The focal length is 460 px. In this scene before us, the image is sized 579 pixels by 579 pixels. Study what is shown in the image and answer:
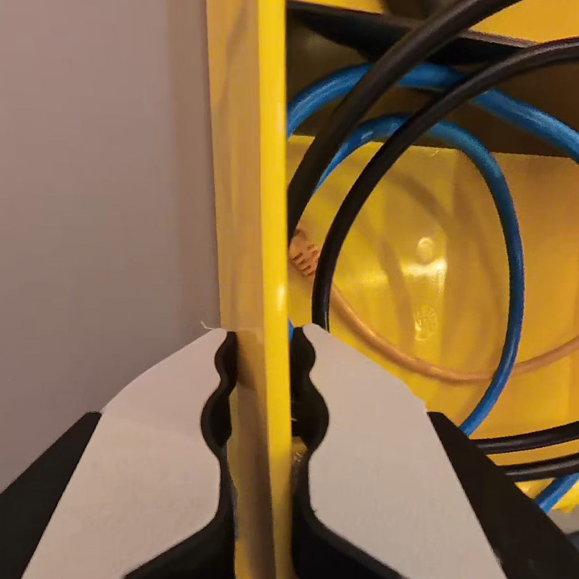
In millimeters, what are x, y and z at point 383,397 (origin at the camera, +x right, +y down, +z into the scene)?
(20, 24, 96)

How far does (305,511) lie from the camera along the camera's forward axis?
0.067 metres

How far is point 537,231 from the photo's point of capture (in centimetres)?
23.1

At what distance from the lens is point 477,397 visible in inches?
8.63

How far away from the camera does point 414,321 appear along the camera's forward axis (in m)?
0.207

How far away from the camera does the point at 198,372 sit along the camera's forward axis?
103 millimetres

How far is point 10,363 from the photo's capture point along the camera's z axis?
0.153m

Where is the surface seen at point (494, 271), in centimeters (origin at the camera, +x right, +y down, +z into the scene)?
(9.4, -0.5, 22.2)

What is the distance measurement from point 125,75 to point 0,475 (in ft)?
0.483

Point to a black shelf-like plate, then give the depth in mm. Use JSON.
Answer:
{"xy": [577, 113], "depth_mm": 182}

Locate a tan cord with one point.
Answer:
(459, 375)

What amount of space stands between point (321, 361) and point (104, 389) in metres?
0.096

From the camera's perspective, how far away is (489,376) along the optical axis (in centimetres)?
21.7

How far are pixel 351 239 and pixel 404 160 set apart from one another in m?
0.040

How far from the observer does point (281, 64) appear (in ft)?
0.315
